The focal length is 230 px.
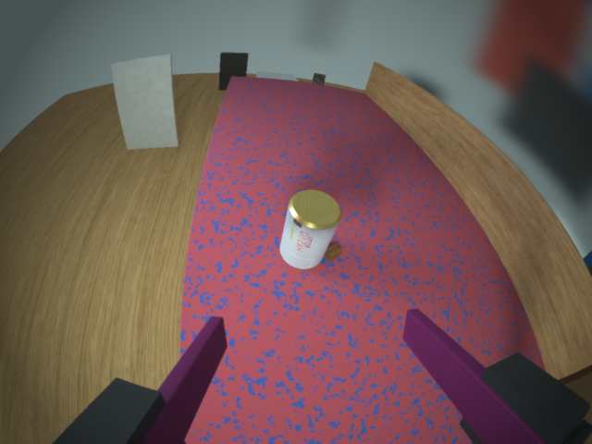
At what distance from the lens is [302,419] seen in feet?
0.722

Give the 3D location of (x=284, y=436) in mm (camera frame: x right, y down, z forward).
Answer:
(-14, 263, 202)

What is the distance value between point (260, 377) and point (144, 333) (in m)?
0.973

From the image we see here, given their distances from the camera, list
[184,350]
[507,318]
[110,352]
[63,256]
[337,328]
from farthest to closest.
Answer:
[63,256] > [110,352] > [507,318] > [337,328] > [184,350]

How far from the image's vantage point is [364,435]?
20.9 centimetres

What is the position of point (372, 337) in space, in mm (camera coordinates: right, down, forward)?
(115, 174, 311)

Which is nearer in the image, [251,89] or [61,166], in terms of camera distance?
[251,89]

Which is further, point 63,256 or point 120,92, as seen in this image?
point 120,92

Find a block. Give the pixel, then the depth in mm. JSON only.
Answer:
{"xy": [332, 252], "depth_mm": 385}

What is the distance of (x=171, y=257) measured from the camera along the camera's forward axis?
1.166 m

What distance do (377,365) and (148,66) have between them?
2.087 m

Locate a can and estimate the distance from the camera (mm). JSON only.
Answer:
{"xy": [309, 228], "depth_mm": 292}

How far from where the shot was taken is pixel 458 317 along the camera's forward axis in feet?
1.141

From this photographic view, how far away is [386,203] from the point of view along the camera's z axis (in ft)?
1.728

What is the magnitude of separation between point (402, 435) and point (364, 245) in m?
0.340

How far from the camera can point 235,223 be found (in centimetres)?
40.9

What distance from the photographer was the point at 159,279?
1.065 meters

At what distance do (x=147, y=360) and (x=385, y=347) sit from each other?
1.047 meters

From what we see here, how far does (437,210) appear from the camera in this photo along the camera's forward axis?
554mm
